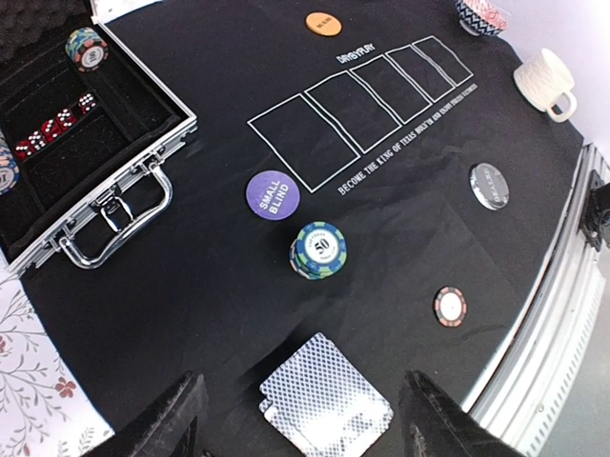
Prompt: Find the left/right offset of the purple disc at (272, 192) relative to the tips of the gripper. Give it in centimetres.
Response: 3 centimetres left

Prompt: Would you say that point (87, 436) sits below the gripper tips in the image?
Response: yes

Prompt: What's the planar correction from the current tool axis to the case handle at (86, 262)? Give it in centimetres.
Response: 17 centimetres left, then 3 centimetres down

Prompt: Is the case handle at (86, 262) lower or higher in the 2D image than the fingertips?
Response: higher

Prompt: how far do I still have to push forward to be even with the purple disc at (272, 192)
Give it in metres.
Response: 0.20 metres

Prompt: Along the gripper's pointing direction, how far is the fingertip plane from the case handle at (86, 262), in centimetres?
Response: 12 centimetres

